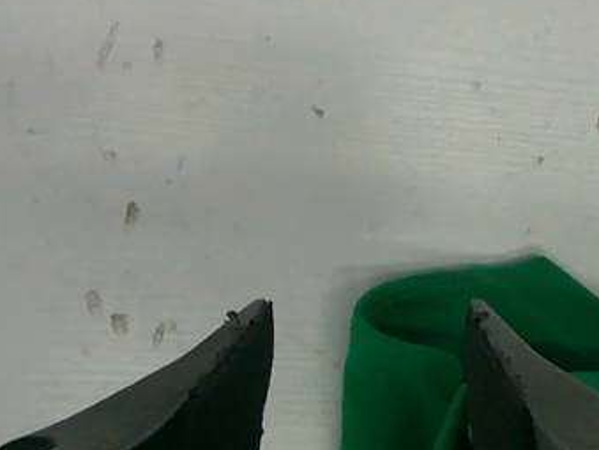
Is distance camera to the point at x=55, y=9 smaller than 300 millimeters?
A: Yes
B: No
A
Camera-wise, the point at x=182, y=426 or the point at x=78, y=332, which is closer?
A: the point at x=182, y=426
B: the point at x=78, y=332
A
What's the distance to the point at x=424, y=179 from the camera position?
A: 229 millimeters
B: 129 millimeters
A
From this vantage point, how far off is the point at x=546, y=277?
A: 28 millimeters
B: 114 millimeters
C: 57 millimeters
D: 229 millimeters
D
how far apart the point at x=182, y=426 and the point at x=424, y=179
A: 158 millimeters
B: 91 millimeters
A
